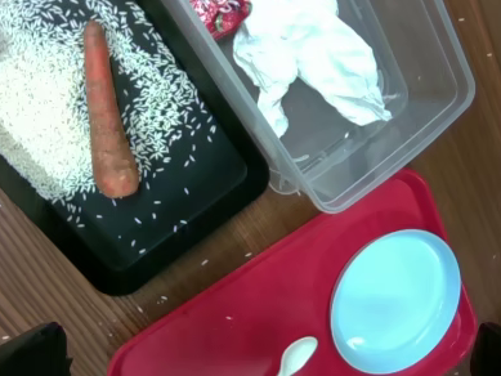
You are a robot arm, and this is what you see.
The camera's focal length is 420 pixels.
Say how far the tool tip is from the carrot stick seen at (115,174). Give it in millimetres.
284mm.

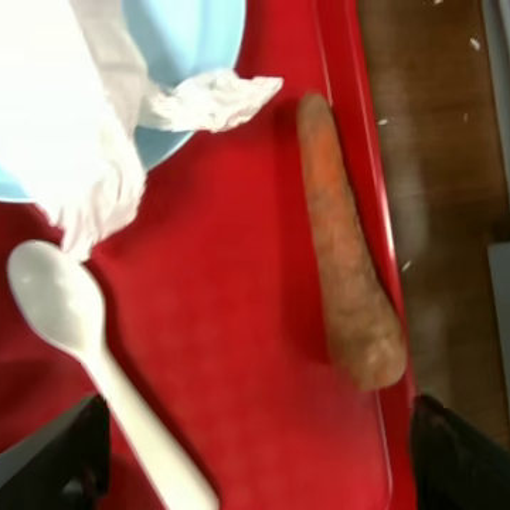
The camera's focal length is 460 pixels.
Say how far the tool tip is from the red tray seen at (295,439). Give it in millimetres.
158mm.

